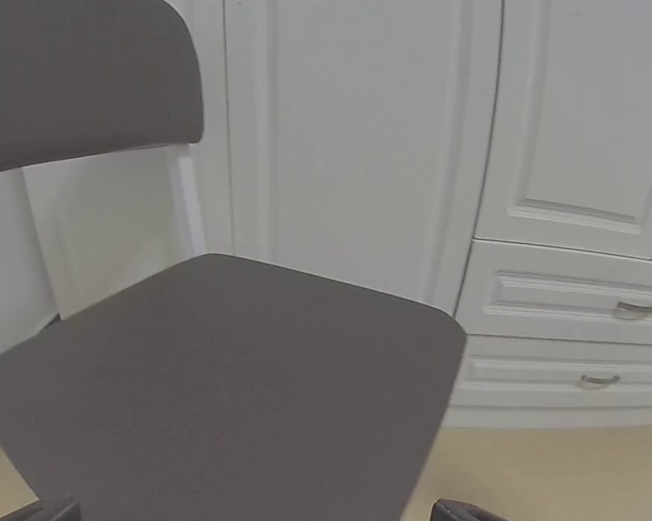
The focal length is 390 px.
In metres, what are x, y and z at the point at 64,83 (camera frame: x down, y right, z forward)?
(-0.186, -0.248, 0.316)

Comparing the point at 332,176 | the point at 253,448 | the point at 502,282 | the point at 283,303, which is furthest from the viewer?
the point at 502,282

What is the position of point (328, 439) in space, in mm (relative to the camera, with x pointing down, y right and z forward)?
(117, 5, 240)

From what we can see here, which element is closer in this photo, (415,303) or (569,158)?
(415,303)

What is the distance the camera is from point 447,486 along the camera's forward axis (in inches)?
26.95

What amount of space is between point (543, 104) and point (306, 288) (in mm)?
476

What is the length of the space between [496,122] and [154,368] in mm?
582

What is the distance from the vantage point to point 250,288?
43.8cm

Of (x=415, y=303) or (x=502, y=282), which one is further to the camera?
(x=502, y=282)

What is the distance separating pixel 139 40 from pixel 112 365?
36.7cm

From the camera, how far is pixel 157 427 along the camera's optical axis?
0.23 meters

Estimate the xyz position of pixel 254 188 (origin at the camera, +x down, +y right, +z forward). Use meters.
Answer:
(-0.116, -0.111, 0.612)

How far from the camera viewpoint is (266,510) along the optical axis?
0.606 ft

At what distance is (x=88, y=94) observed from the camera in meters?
0.34

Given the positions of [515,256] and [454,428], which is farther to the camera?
[454,428]

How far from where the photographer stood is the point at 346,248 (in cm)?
65.6

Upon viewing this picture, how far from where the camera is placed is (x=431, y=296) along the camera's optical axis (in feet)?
2.27

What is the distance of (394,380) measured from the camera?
30.7cm

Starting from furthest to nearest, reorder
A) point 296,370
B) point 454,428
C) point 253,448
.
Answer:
point 454,428 → point 296,370 → point 253,448

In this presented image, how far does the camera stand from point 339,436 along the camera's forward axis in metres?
0.24

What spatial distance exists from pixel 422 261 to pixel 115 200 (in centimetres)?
53.5

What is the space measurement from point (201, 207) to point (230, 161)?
0.09 metres

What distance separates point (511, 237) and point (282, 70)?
1.478 ft
